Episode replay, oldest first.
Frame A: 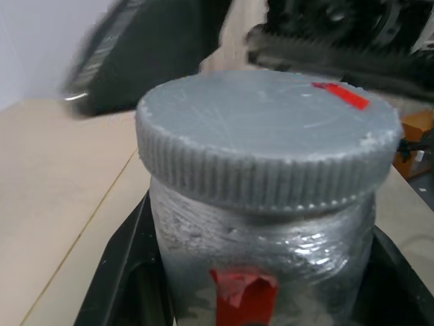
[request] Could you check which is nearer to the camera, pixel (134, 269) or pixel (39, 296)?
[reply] Pixel (134, 269)
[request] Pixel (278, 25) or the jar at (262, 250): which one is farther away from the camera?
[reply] Pixel (278, 25)
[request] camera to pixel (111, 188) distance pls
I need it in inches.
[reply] 13.9 in
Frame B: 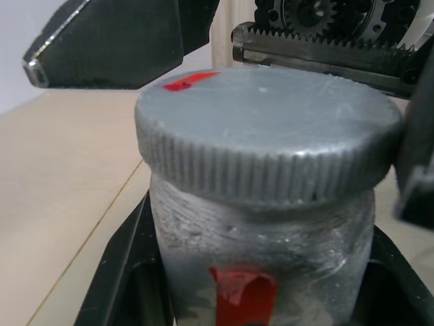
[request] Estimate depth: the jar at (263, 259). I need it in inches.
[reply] 2.1 in
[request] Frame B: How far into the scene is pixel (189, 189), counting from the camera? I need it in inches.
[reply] 2.0 in
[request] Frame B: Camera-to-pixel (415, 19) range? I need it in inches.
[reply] 3.2 in
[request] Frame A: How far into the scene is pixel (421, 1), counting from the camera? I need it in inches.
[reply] 3.0 in
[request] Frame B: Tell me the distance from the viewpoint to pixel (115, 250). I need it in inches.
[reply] 2.5 in
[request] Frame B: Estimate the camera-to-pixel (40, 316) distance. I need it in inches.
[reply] 8.5 in
